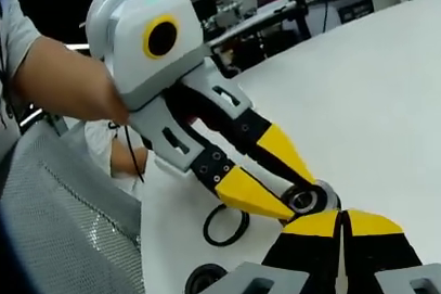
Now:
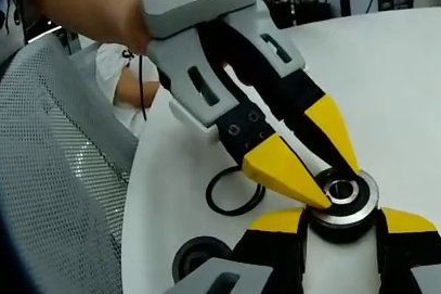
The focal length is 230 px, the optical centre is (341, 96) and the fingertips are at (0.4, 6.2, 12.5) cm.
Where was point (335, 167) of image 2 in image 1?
[296, 183]
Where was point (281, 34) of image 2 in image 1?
[229, 82]
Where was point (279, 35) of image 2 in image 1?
[227, 84]
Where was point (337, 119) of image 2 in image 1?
[285, 142]
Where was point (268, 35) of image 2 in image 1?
[218, 86]
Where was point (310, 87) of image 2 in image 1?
[258, 121]
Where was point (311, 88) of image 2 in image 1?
[259, 122]
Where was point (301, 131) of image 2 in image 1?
[262, 159]
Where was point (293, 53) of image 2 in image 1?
[240, 97]
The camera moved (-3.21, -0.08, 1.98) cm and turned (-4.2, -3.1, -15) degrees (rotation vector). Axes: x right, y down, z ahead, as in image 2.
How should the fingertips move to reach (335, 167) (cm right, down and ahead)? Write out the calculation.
Match in image 1: (296, 183)
Lens distortion: too large to triangulate
Depth ≈ 13.3 cm
Right of the camera ≈ -0.4 cm
Down from the camera ≈ 4.3 cm
Offset = (right, down, depth) − fingertips = (-0.4, 4.3, 13.3) − (0.4, 6.2, 12.5) = (-0.8, -1.9, 0.8) cm
Would the fingertips close on that exact spot? no
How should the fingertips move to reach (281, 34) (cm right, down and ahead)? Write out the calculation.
Match in image 1: (229, 82)
Lens distortion: too large to triangulate
Depth ≈ 13.8 cm
Right of the camera ≈ -3.8 cm
Down from the camera ≈ -3.9 cm
Offset = (right, down, depth) − fingertips = (-3.8, -3.9, 13.8) − (0.4, 6.2, 12.5) = (-4.2, -10.1, 1.3) cm
Would the fingertips close on that exact spot? no
